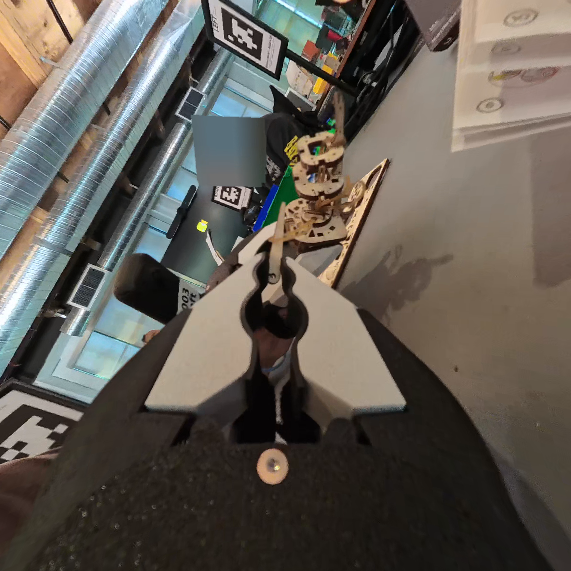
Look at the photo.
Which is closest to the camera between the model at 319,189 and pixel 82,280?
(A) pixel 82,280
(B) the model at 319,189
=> B
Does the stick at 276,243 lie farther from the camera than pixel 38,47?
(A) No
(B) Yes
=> A
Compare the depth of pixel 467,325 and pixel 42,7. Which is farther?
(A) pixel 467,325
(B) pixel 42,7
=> B
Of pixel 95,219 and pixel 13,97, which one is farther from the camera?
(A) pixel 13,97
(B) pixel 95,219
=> B
